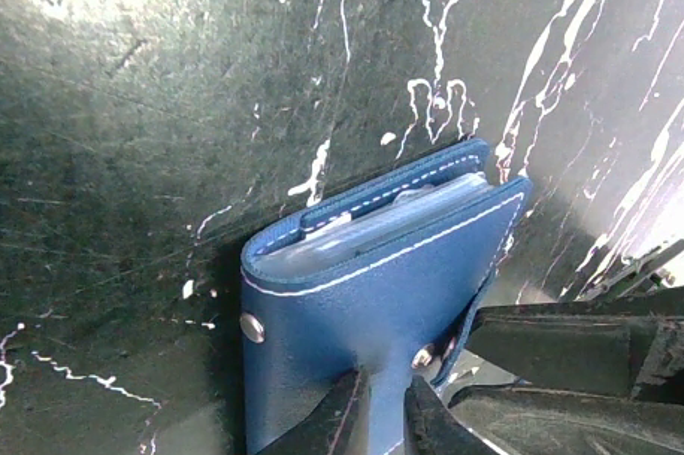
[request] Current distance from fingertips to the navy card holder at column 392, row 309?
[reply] 24 mm
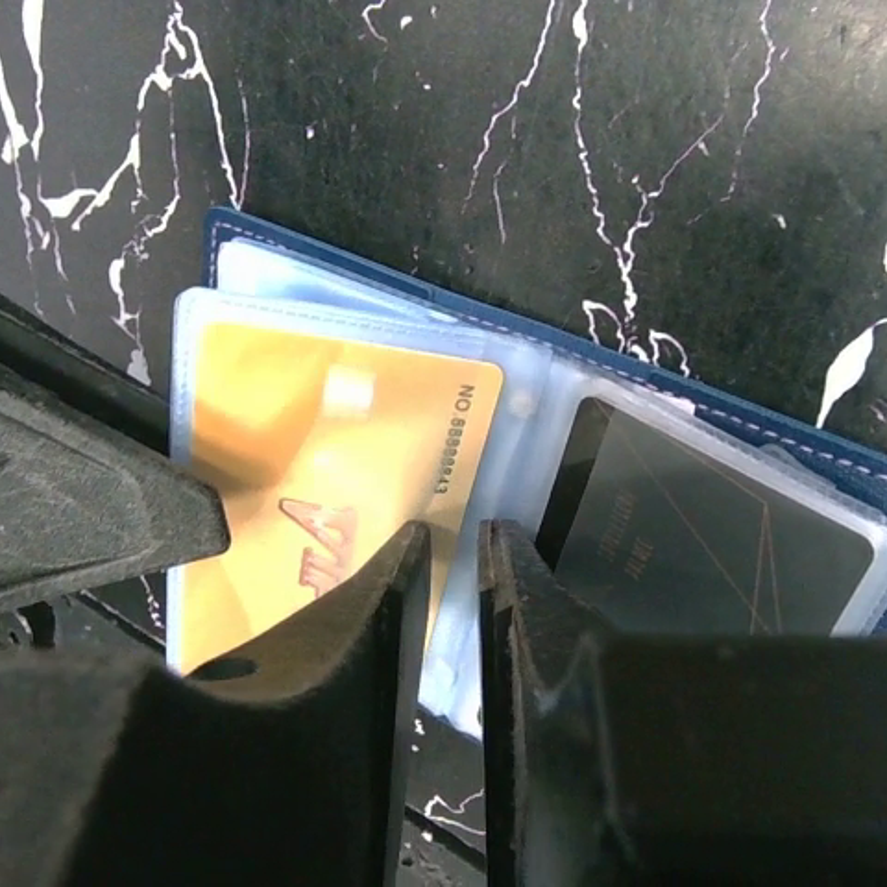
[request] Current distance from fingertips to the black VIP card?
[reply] 44 mm
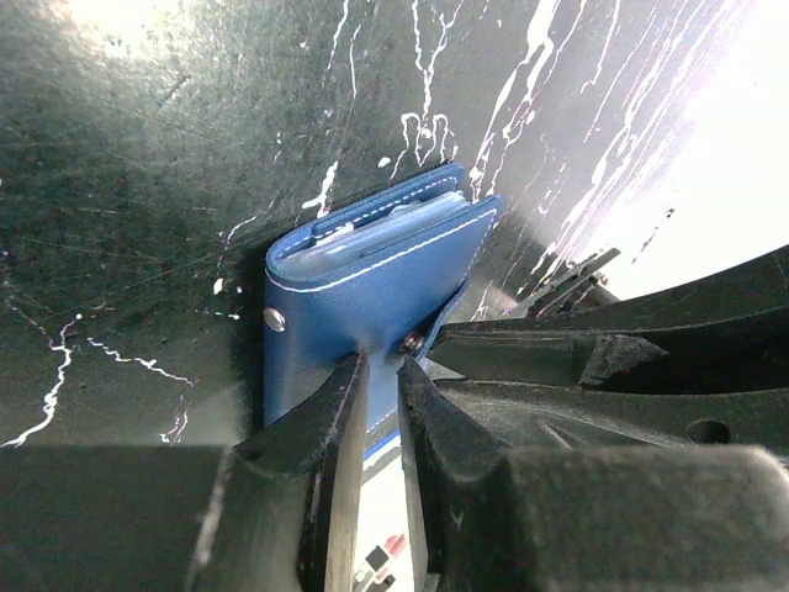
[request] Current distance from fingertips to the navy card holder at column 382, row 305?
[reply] 25 mm
